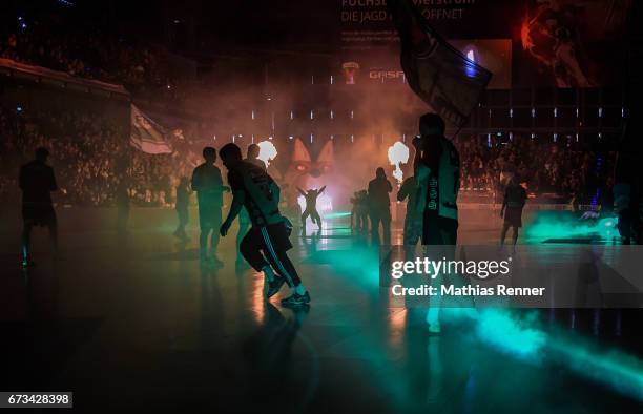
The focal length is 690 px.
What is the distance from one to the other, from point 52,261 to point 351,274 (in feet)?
17.1

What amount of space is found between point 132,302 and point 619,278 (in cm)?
605

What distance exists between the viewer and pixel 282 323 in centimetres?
642

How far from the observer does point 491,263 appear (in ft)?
25.6

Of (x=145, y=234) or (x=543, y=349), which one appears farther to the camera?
(x=145, y=234)

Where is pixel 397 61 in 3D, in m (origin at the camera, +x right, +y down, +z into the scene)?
(2.84, -5.42, 25.62)

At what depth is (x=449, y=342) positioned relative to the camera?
5551mm

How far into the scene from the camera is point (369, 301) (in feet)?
25.2

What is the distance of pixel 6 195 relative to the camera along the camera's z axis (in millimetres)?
15039

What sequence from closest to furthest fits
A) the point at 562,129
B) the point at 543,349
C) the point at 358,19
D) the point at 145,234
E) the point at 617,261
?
the point at 543,349, the point at 617,261, the point at 145,234, the point at 358,19, the point at 562,129

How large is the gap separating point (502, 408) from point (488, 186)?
24.8 m

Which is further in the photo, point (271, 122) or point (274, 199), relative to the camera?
point (271, 122)

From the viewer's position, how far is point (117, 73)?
22859mm

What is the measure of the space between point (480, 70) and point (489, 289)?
275cm

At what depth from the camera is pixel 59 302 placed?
24.5 ft

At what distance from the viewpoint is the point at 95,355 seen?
16.7 ft

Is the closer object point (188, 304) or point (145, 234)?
point (188, 304)

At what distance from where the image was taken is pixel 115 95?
21.7 meters

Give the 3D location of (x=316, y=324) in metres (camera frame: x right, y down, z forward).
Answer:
(-0.04, 1.08, 6.36)

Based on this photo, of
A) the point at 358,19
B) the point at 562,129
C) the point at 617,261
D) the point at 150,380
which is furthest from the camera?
the point at 562,129

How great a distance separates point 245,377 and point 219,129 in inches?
1071

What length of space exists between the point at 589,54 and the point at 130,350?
2246cm

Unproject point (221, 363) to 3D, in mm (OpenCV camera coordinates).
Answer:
(-717, 1115, 4918)
